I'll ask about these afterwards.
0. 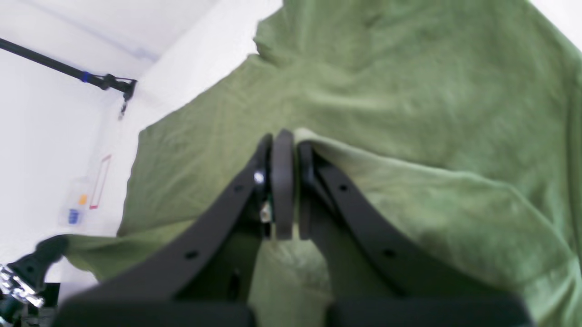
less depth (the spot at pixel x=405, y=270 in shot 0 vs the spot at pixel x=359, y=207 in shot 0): The spot at pixel x=405, y=270 in shot 0.
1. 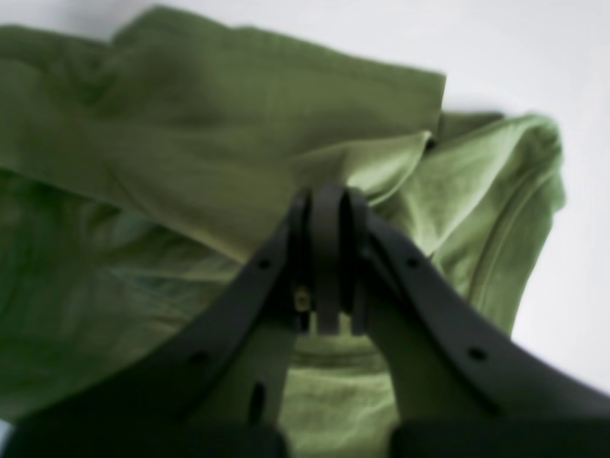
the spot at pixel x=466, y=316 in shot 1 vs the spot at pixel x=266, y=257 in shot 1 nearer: The spot at pixel x=466, y=316 in shot 1.
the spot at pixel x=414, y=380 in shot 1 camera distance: 72 mm.
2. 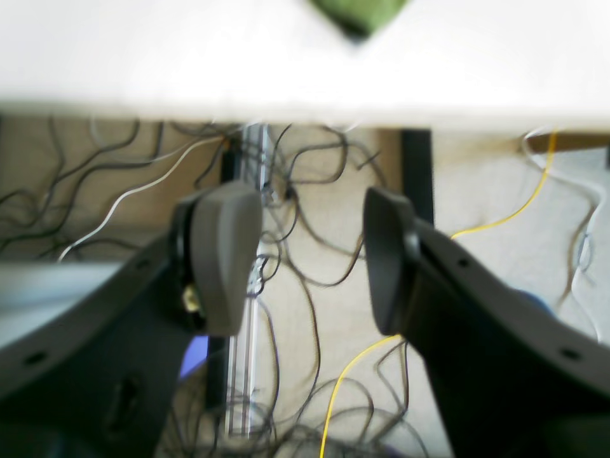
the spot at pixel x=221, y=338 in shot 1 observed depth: 64 mm.
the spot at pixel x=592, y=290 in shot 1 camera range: 219 mm.
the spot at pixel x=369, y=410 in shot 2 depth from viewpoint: 909 mm.
